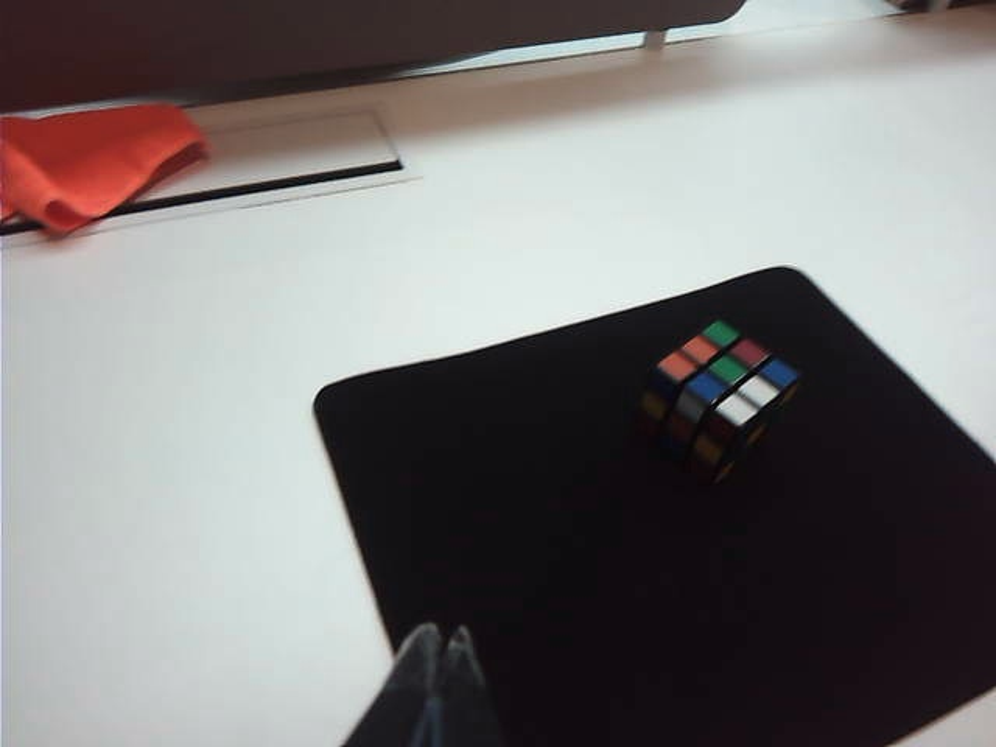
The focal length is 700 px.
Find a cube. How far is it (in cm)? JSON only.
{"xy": [713, 396], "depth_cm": 36.5}
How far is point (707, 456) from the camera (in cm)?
38.2
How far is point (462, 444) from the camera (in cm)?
40.5
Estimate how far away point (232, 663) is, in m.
0.322
